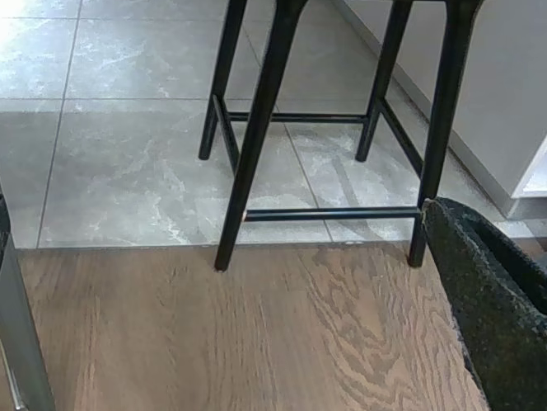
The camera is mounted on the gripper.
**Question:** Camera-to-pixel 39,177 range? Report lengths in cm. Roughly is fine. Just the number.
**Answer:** 113

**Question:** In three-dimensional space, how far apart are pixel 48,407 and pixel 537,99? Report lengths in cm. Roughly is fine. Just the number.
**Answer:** 99

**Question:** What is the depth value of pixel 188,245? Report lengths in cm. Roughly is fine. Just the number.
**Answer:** 104

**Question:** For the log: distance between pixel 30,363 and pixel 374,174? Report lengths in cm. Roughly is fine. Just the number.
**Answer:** 96

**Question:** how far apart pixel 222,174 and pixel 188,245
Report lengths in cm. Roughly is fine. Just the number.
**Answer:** 26

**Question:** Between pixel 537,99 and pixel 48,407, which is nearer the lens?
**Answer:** pixel 48,407

